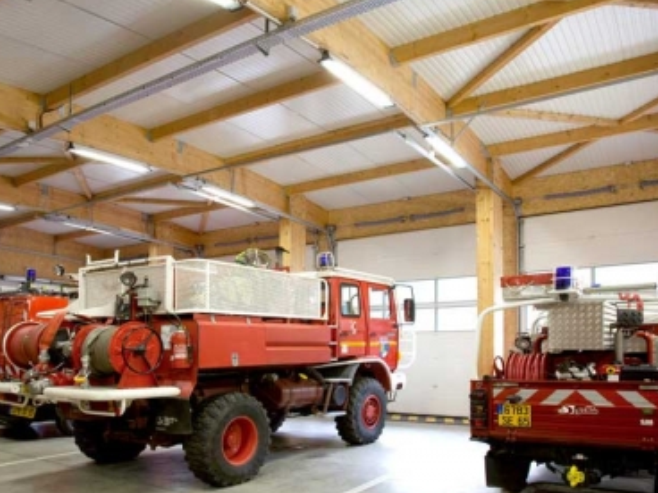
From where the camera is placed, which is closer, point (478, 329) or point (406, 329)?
point (478, 329)

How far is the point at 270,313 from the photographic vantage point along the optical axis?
755cm

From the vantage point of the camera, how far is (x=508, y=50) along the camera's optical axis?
8.53m

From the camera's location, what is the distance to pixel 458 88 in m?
9.74

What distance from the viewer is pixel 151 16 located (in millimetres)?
7281

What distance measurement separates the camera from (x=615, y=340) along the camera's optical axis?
638 centimetres

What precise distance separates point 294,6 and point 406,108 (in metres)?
2.78

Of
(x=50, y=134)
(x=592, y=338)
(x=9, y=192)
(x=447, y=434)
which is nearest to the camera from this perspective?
(x=592, y=338)

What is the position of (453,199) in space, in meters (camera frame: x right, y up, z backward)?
(2.77, 1.08, -14.38)

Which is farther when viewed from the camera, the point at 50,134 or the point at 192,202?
the point at 192,202

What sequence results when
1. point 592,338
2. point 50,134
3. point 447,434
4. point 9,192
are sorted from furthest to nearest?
1. point 9,192
2. point 447,434
3. point 50,134
4. point 592,338

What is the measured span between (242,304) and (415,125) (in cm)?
396

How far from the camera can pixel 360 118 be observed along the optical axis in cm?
1071

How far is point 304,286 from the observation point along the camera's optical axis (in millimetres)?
8297

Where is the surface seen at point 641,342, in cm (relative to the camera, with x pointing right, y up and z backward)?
(329, -101, -700)

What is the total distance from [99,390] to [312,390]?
3.22 m

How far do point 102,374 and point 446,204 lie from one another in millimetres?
9819

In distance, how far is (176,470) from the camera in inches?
291

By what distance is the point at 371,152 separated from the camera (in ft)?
41.3

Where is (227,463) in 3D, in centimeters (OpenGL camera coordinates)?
(-106, -226, -656)

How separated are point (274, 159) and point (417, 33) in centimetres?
523

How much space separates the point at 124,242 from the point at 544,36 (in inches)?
572

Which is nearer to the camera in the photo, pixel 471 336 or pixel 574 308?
pixel 574 308
